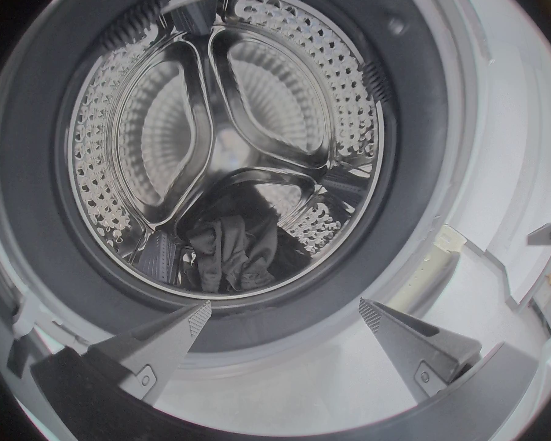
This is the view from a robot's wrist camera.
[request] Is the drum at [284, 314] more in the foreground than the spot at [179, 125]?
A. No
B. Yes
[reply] B
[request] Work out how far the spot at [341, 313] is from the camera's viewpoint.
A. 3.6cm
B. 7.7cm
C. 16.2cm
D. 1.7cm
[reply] C
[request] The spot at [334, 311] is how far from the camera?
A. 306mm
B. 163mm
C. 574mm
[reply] B
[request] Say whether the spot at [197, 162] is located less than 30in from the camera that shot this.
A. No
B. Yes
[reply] B
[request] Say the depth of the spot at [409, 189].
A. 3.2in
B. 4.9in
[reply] B
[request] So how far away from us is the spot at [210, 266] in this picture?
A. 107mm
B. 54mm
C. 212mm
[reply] C
